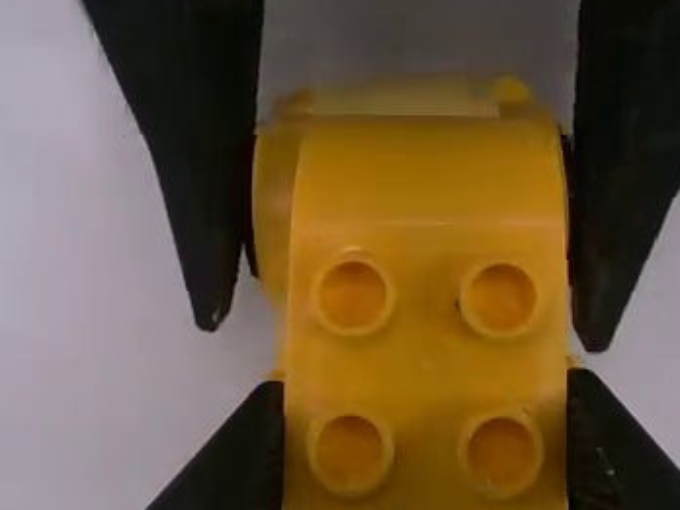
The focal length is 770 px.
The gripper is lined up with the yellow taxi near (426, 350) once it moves 0 millimetres left and 15 millimetres up.
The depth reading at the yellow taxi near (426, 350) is 84 millimetres.
